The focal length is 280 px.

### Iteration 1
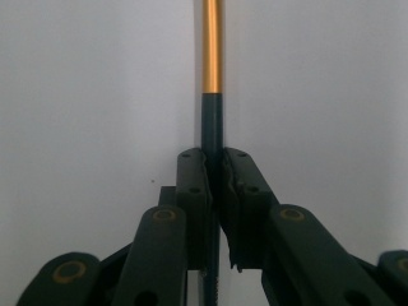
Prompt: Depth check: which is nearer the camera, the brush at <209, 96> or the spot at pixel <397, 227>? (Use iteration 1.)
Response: The brush at <209, 96>


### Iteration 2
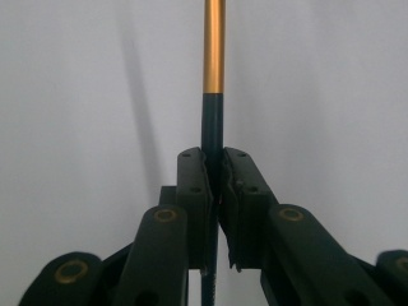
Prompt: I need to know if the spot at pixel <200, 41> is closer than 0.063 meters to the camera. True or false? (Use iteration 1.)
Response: False


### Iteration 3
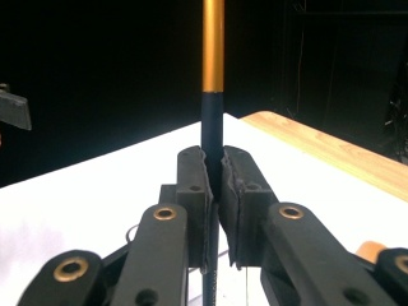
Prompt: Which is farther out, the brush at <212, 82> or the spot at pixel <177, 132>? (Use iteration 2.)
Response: The spot at pixel <177, 132>


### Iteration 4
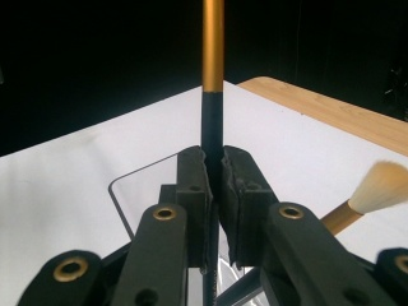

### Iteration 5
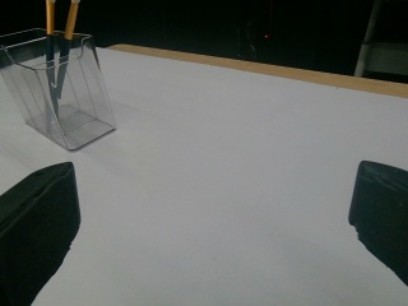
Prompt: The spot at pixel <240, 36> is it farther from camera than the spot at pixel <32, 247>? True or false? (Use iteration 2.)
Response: True

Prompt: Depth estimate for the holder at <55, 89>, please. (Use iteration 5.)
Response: Roughly 0.244 meters

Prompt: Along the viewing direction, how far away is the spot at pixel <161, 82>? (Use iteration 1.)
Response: Roughly 0.103 meters

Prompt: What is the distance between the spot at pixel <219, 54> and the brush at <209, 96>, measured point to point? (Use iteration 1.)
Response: Roughly 0.016 meters

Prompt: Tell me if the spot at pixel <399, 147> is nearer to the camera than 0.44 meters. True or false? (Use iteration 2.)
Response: True

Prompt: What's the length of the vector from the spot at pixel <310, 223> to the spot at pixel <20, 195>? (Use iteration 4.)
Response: Roughly 0.344 meters

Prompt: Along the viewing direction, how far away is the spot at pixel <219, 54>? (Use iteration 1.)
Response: Roughly 0.100 meters

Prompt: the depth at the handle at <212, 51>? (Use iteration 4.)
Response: Roughly 0.080 meters

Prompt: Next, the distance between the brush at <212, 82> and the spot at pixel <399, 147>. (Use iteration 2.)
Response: Roughly 0.151 meters

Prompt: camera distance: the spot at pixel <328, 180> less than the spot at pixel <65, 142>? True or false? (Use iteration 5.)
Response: True

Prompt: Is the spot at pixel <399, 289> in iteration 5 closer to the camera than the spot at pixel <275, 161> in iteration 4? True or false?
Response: True

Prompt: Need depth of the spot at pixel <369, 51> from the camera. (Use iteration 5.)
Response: Roughly 1.484 meters

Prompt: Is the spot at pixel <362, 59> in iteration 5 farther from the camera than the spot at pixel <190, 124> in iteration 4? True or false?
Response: True

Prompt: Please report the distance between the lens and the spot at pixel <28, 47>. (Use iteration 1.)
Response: Roughly 0.098 meters

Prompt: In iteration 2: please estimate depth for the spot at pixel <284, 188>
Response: Roughly 0.166 meters

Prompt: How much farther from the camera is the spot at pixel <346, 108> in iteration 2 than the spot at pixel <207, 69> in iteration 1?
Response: 0.075 meters

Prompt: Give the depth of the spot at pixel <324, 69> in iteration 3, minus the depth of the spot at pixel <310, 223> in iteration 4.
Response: 1.357 meters

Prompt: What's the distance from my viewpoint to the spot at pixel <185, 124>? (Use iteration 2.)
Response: Roughly 0.164 meters

